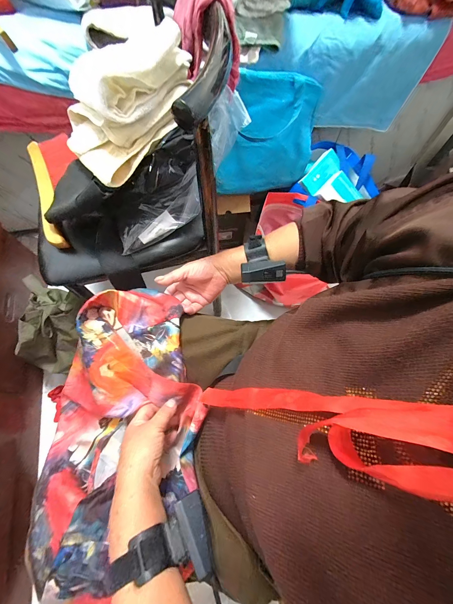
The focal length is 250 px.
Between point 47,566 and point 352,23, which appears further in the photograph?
point 352,23

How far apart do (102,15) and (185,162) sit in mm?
403

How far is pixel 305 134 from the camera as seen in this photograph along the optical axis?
0.70m

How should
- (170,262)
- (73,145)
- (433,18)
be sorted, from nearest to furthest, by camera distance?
(73,145) < (170,262) < (433,18)

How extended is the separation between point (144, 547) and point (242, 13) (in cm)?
92.2

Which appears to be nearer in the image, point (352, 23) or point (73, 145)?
point (73, 145)

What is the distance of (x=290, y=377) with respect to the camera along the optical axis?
24.2 cm

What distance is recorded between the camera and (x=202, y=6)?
0.33 meters

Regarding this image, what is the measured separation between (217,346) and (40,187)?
50.7cm

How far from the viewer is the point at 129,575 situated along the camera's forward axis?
21.9 centimetres

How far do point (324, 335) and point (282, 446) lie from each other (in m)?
0.11

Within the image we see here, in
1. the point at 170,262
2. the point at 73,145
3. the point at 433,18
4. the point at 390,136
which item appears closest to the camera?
the point at 73,145

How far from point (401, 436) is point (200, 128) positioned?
354mm

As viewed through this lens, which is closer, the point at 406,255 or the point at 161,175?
the point at 406,255

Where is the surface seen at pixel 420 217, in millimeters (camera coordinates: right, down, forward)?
(157, -68, 200)

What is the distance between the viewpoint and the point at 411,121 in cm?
86.6

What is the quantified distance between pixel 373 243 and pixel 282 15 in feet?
2.34

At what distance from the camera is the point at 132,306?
1.232 ft

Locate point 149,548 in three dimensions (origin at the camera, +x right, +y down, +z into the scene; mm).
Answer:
(-73, 233, 235)

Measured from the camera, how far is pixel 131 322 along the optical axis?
37.9cm

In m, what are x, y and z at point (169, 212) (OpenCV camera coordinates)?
(-0.104, -0.164, 0.455)

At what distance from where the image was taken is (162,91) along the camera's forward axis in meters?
0.35

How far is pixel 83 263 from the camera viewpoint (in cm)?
46.0
